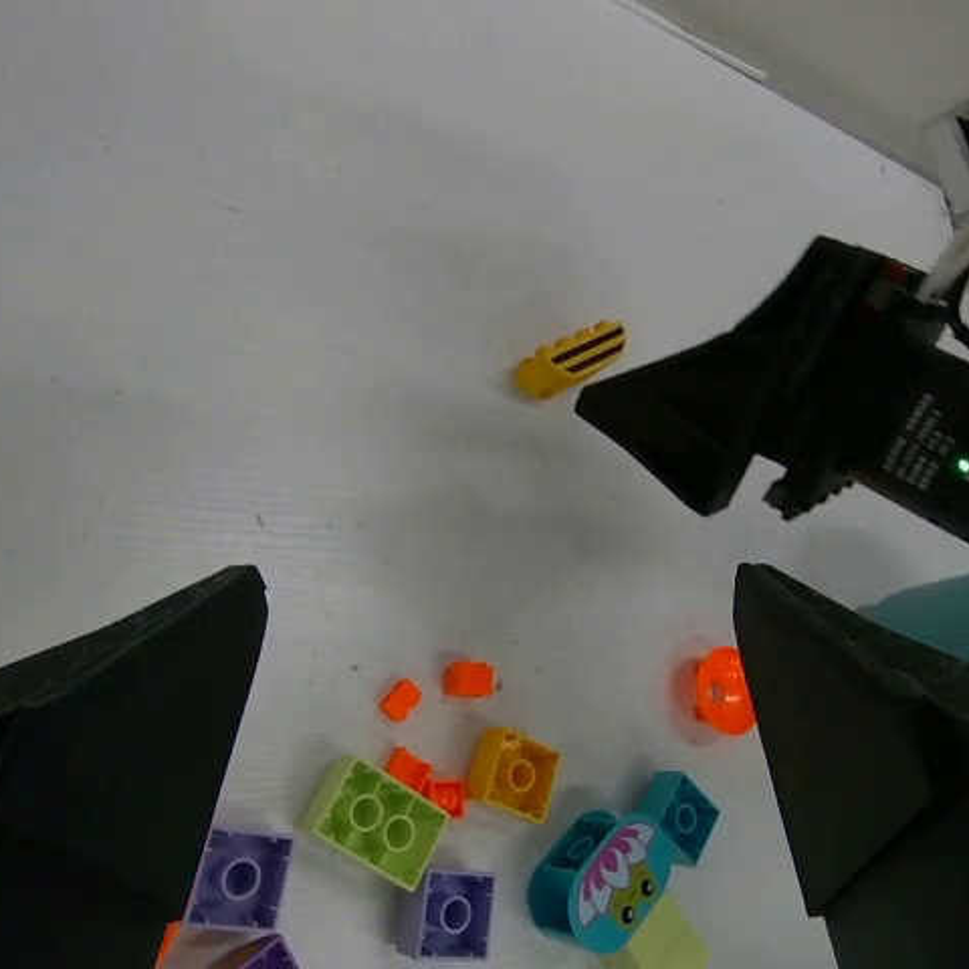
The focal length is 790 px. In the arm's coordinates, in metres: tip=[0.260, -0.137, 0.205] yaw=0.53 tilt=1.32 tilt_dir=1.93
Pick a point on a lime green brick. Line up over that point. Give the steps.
Lime green brick: pixel (364, 812)
Going straight down, the gripper lands at: (237, 699)
Error right in the image ≈ 0.050 m
Error up in the image ≈ -0.041 m
Image right, in the arm's axes = (cos(yaw), sin(yaw)) = (cos(0.53), sin(0.53)) = (0.863, 0.506)
Image up, in the arm's axes = (-sin(yaw), cos(yaw)) = (-0.506, 0.863)
Move = error right × image right + error up × image up = 0.050 × (0.863, 0.506) + (-0.041) × (-0.506, 0.863) = (0.064, -0.010) m
Goal = tip + move = (0.260, -0.137) + (0.064, -0.010) = (0.324, -0.147) m
Distance to move = √(0.064² + (-0.010)²) = 0.065 m
Already lined up (within 0.02 m)? 0.065 ≥ 0.02, so no
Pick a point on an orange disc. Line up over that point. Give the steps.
Orange disc: pixel (723, 697)
Going straight down, the gripper lands at: (237, 699)
Error right in the image ≈ 0.248 m
Error up in the image ≈ 0.015 m
Image right, in the arm's axes = (cos(yaw), sin(yaw)) = (cos(0.53), sin(0.53)) = (0.863, 0.506)
Image up, in the arm's axes = (-sin(yaw), cos(yaw)) = (-0.506, 0.863)
Move = error right × image right + error up × image up = 0.248 × (0.863, 0.506) + 0.015 × (-0.506, 0.863) = (0.206, 0.138) m
Goal = tip + move = (0.260, -0.137) + (0.206, 0.138) = (0.466, 0.001) m
Distance to move = √(0.206² + 0.138²) = 0.248 m
Already lined up (within 0.02 m)? 0.248 ≥ 0.02, so no
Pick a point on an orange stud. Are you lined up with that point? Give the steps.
Orange stud: pixel (400, 701)
Going straight down, the gripper lands at: (237, 699)
Error right in the image ≈ 0.067 m
Error up in the image ≈ 0.003 m
Image right, in the arm's axes = (cos(yaw), sin(yaw)) = (cos(0.53), sin(0.53)) = (0.863, 0.506)
Image up, in the arm's axes = (-sin(yaw), cos(yaw)) = (-0.506, 0.863)
Move = error right × image right + error up × image up = 0.067 × (0.863, 0.506) + 0.003 × (-0.506, 0.863) = (0.056, 0.036) m
Goal = tip + move = (0.260, -0.137) + (0.056, 0.036) = (0.316, -0.101) m
Distance to move = √(0.056² + 0.036²) = 0.067 m
Lined up (within 0.02 m)? 0.067 ≥ 0.02, so no
